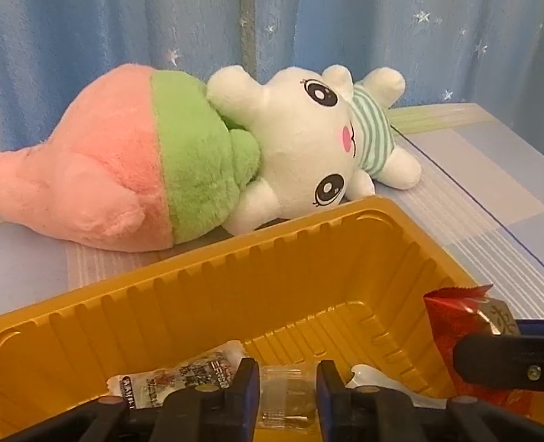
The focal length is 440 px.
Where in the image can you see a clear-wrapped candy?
[286, 401]

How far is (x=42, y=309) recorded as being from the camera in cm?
21.6

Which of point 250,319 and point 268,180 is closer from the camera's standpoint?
point 250,319

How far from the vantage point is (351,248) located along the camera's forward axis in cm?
28.5

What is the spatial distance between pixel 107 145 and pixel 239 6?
0.910 feet

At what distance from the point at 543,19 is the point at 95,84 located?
29.84 inches

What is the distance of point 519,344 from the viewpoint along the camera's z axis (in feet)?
0.42

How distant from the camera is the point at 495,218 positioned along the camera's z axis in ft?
1.24

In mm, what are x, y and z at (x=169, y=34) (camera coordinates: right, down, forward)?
(-104, -190, 414)

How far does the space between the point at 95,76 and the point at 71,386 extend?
0.41m

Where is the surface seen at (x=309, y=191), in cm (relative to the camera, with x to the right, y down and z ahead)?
(2.8, -2.2, 33.1)

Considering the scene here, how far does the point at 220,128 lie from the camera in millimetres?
300

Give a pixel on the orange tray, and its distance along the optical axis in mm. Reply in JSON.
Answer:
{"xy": [75, 324], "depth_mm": 222}

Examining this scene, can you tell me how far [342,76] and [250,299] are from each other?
20.3 centimetres

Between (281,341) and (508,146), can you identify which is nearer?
(281,341)

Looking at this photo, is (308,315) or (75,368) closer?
(75,368)

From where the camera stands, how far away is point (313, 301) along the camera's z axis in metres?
0.29

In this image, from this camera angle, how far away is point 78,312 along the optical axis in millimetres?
221

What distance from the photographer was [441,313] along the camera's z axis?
6.27 inches
